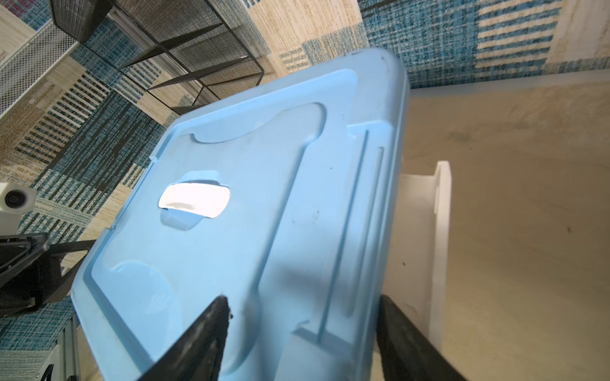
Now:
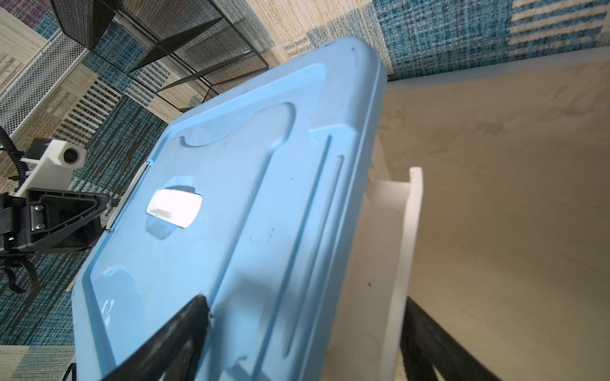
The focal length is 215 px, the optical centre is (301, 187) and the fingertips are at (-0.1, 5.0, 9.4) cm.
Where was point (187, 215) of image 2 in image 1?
[214, 206]
